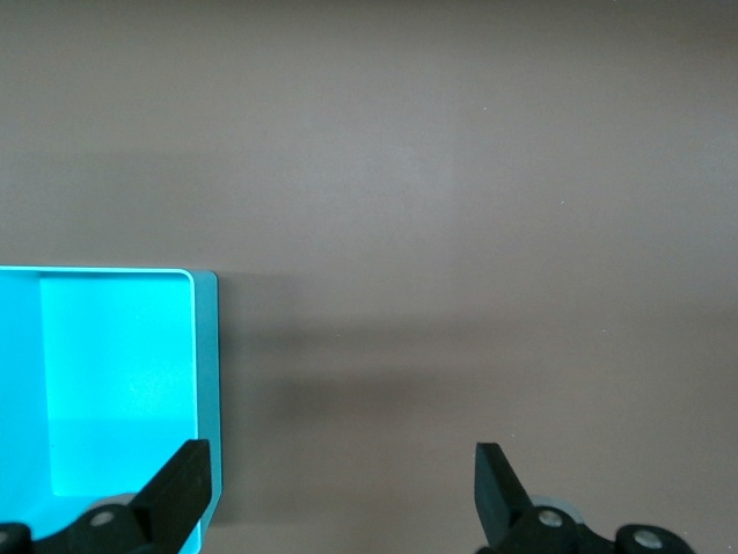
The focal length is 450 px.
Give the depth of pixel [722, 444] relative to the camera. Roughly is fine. I'd say 24 inches.
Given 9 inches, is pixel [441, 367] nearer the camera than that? No
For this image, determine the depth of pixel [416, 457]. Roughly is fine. Maybe 23 inches.
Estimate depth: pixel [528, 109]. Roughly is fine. I'd estimate 22 inches.
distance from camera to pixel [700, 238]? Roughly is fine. Around 23 inches.
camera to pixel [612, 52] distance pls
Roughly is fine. 22 inches from the camera.
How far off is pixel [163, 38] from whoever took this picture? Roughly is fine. About 21 inches from the camera.
